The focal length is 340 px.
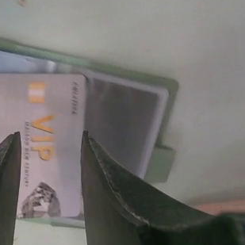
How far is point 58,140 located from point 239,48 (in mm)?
128

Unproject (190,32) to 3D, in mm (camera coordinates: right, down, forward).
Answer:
(40, -55, 217)

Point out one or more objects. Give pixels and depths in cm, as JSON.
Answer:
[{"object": "silvery-grey credit card marked VIP", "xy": [36, 107], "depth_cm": 18.9}]

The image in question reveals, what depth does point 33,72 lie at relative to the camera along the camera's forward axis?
0.19 m

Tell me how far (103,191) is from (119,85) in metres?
0.12

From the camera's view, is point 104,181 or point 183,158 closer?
point 104,181

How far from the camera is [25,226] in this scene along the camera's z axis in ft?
0.69

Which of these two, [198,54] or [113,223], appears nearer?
[113,223]

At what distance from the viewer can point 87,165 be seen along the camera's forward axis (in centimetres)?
12.6

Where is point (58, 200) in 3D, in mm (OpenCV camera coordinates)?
(-40, 48, 210)

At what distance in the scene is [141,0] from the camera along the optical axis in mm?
200

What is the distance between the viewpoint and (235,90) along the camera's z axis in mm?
239

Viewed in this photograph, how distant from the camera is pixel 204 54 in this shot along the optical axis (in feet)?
0.73

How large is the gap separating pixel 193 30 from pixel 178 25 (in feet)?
0.04

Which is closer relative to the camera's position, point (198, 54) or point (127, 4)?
point (127, 4)

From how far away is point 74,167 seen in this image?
208 millimetres

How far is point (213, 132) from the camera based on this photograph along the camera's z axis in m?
0.24
